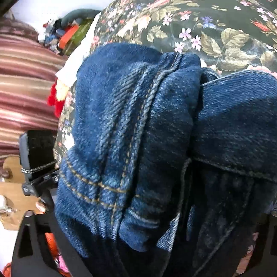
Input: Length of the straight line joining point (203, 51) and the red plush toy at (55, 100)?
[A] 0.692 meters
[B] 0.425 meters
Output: A
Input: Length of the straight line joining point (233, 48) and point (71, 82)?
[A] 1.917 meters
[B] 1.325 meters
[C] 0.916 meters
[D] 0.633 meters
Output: D
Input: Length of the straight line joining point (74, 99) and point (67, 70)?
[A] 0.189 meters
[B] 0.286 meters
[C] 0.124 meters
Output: B
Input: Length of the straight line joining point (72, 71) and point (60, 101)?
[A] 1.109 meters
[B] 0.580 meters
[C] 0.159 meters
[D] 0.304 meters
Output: C
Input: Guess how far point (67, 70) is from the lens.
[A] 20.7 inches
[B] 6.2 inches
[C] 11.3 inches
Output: A
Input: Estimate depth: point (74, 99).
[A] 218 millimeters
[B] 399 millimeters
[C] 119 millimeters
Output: B
